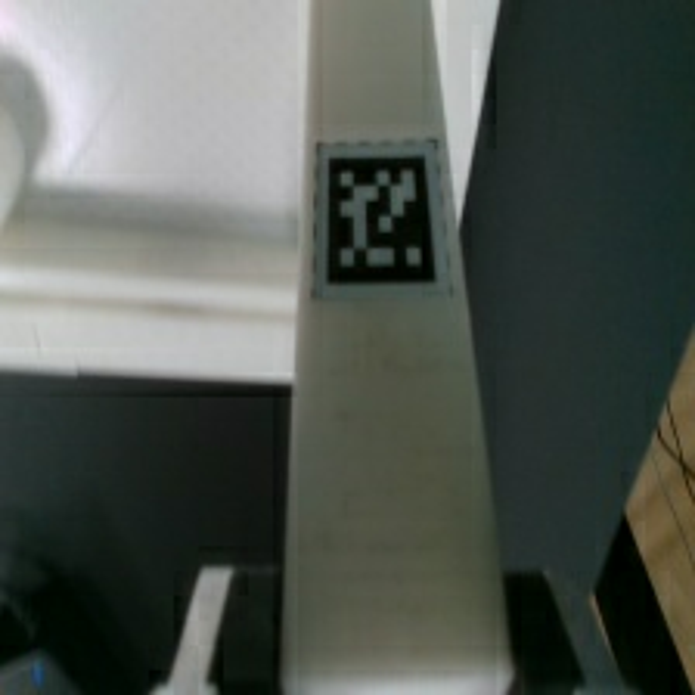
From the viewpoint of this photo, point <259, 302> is 0.23 m away.
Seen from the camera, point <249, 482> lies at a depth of 0.32 m.
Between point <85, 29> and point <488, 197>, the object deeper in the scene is point <488, 197>.
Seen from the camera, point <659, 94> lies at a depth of 0.25 m.
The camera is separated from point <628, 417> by 0.33 m.
